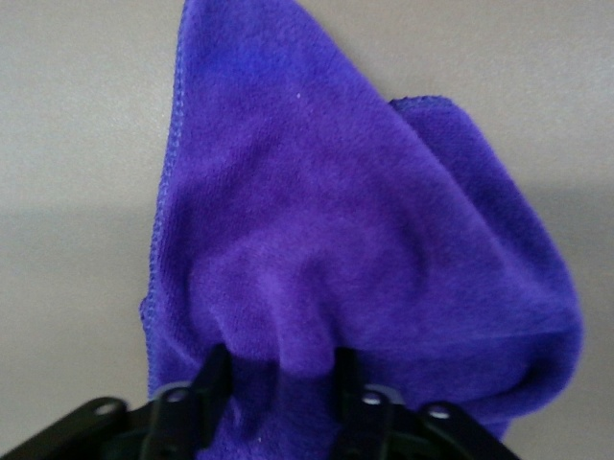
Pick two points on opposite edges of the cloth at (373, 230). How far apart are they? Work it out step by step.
Real size ≈ 14.3 cm
Edges: (153, 230), (544, 230)
Size in the image = 544 - 153 = 391 px
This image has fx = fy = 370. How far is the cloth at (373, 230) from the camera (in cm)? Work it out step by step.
Distance = focal length × real size / size in the image = 370 × 14.3 / 391 = 13.5 cm
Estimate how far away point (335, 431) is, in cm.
13.1
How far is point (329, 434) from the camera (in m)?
0.131
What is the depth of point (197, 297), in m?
0.141
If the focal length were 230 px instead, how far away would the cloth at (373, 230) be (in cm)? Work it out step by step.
Distance = focal length × real size / size in the image = 230 × 14.3 / 391 = 8.4 cm
